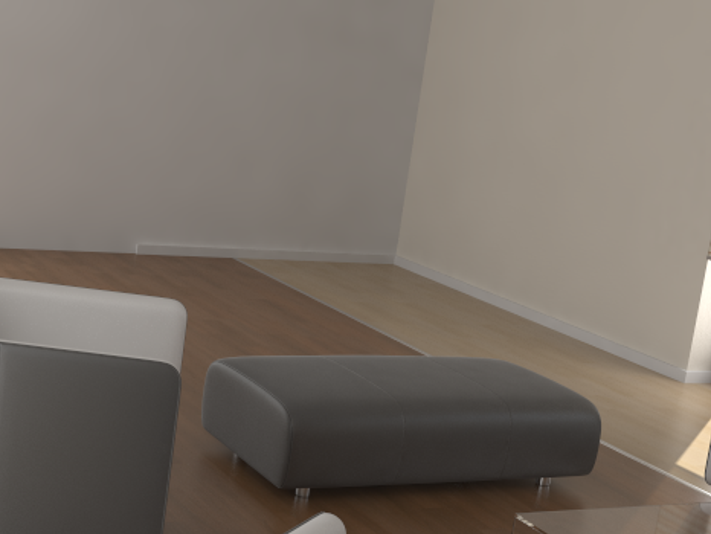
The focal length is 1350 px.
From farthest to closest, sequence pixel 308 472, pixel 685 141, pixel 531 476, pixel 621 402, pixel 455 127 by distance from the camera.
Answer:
pixel 455 127 > pixel 685 141 > pixel 621 402 > pixel 531 476 > pixel 308 472

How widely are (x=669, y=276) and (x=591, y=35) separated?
147cm

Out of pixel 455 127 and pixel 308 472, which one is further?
pixel 455 127

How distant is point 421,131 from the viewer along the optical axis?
9024 mm

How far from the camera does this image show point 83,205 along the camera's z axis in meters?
8.00

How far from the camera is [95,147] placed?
7960mm

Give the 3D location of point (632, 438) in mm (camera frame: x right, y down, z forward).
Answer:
(1143, 713, 5811)

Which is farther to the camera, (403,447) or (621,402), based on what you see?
(621,402)

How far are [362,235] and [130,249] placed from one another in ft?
5.43

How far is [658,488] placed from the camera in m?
5.18

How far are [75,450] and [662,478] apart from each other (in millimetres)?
2732

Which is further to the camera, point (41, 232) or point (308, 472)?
point (41, 232)

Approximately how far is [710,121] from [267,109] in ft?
9.19

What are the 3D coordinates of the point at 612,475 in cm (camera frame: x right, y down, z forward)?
(96, 78, 526)

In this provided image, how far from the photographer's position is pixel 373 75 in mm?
8834

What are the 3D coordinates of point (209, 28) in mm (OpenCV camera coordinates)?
(-885, -1454, 8169)

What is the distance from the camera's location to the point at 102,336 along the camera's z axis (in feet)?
13.2

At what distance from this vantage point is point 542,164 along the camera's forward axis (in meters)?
7.98

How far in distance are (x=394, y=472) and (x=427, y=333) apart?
2.75 metres

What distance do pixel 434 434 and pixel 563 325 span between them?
3.32 meters

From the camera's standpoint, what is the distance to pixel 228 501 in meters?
4.32

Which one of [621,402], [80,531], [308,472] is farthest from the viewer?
[621,402]

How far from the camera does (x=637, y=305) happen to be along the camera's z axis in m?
7.30
